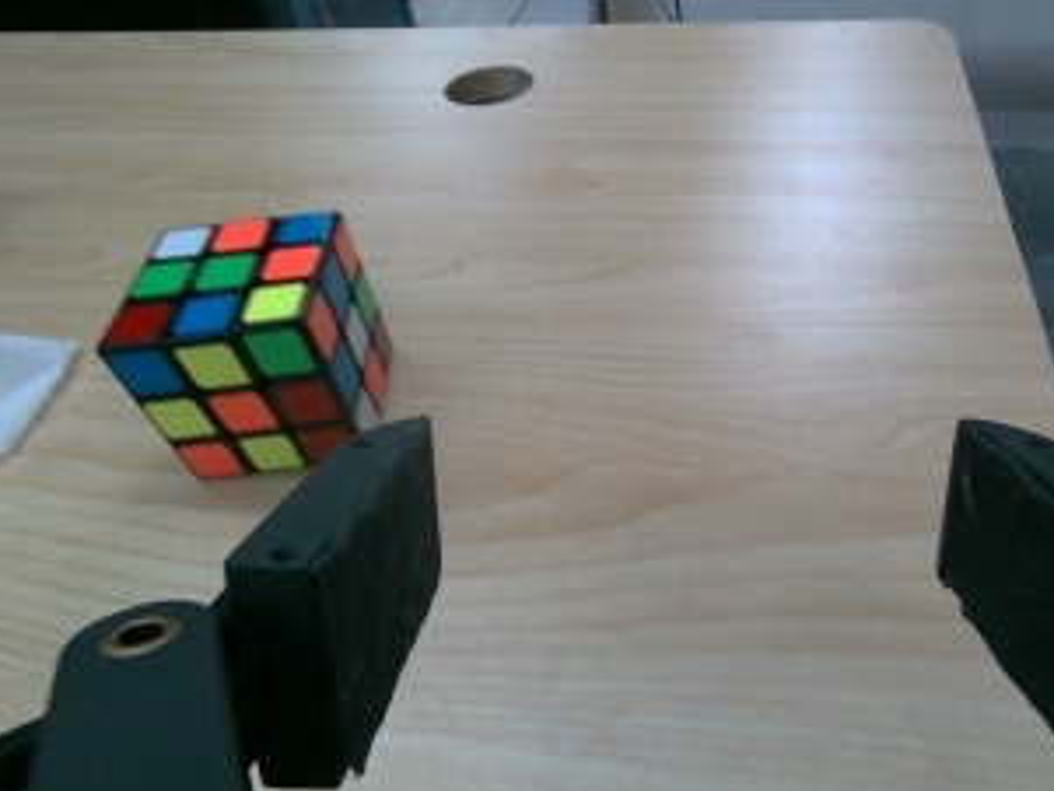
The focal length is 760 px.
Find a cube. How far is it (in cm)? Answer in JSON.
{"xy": [246, 348], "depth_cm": 20.1}
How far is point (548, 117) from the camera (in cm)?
38.8
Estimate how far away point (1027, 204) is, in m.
1.46
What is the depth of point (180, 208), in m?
0.35
